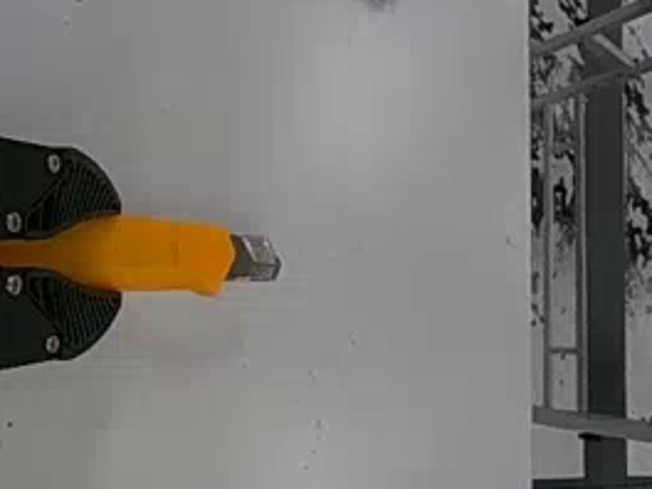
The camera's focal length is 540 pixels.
**Depth to pixel [191, 477], please. Give it in inches.**
10.0 in

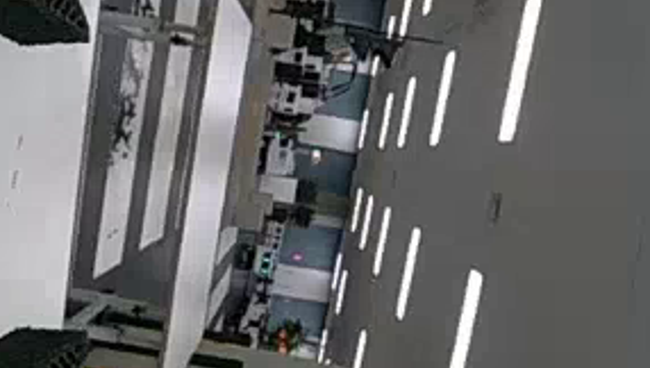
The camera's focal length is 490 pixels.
**Depth to pixel [280, 67], please. Give it in inches.**
368.4 in

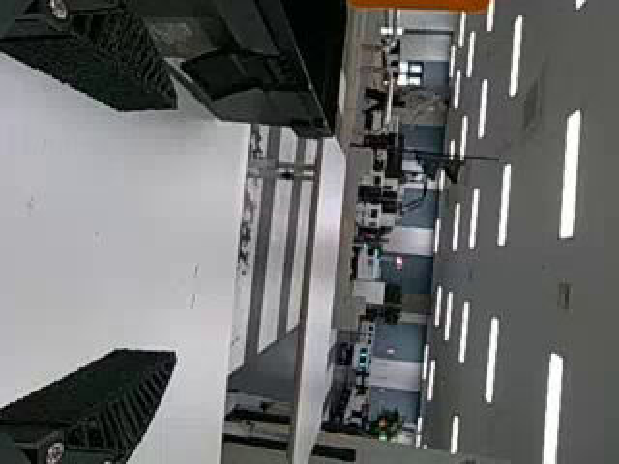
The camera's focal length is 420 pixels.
**Depth to pixel [347, 275], please. Give it in inches.**
315.6 in

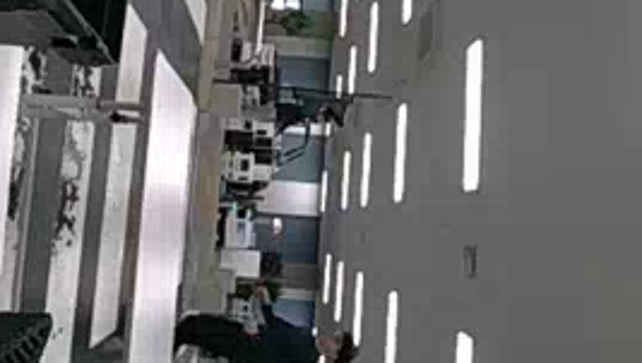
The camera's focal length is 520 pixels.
**Depth to pixel [54, 143], please. Give it in inches.**
91.7 in

